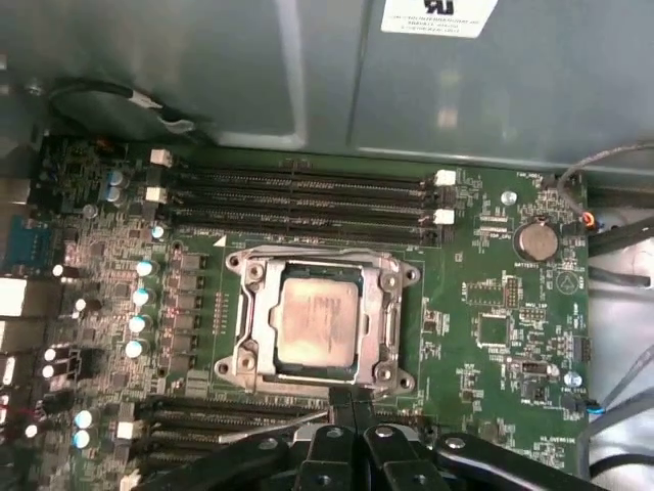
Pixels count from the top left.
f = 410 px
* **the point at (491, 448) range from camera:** 10.1 cm
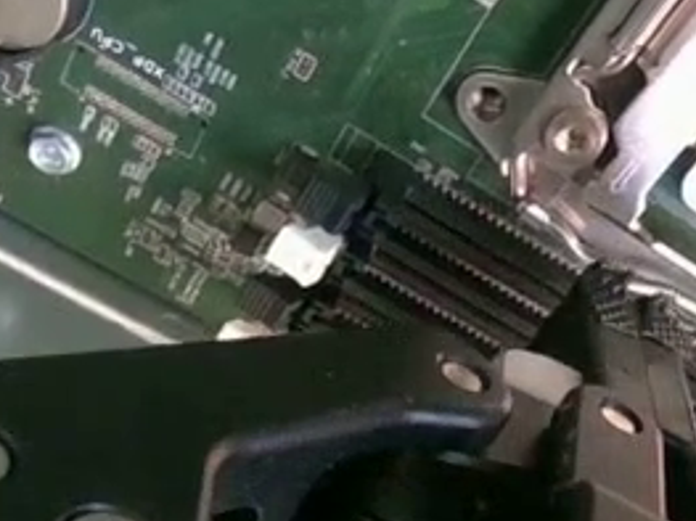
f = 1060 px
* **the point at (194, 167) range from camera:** 17.5 cm
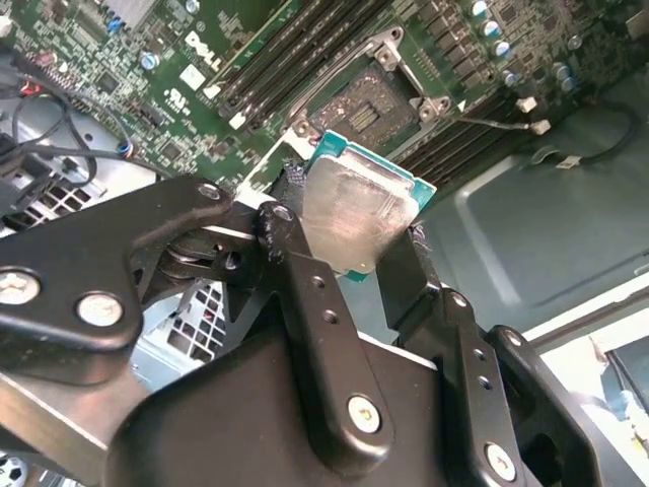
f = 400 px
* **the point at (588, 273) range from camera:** 19.5 cm
